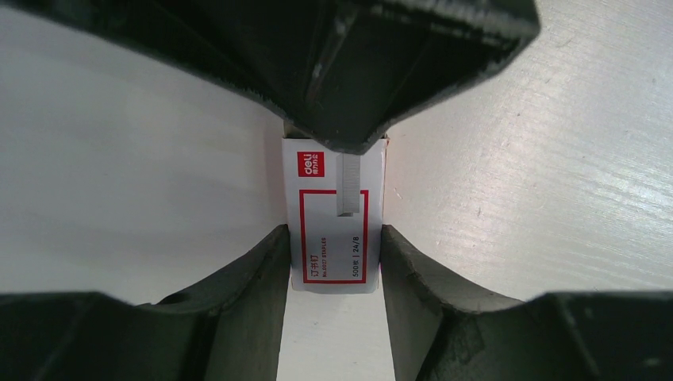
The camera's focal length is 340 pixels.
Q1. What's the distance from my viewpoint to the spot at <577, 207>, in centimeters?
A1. 15.0

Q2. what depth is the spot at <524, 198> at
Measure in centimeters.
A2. 14.8

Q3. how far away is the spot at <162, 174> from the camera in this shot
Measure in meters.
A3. 0.143

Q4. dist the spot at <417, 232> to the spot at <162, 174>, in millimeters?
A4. 112

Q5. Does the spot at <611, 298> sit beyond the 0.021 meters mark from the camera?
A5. Yes

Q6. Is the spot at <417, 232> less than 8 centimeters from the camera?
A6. No

